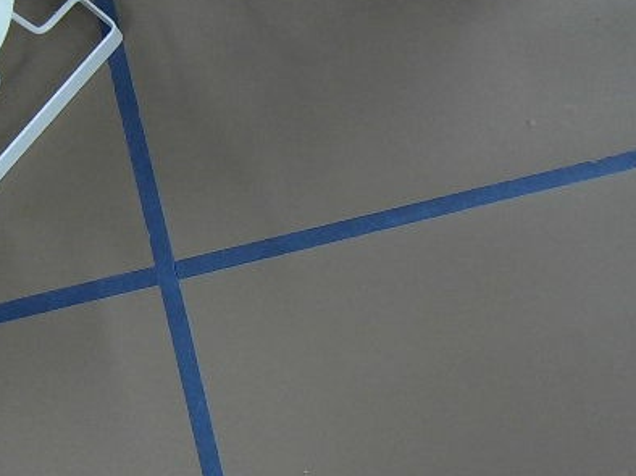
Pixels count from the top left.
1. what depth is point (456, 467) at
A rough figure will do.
38 cm.
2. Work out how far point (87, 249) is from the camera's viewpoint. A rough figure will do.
40 cm.
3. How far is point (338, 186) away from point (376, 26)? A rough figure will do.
9 cm.
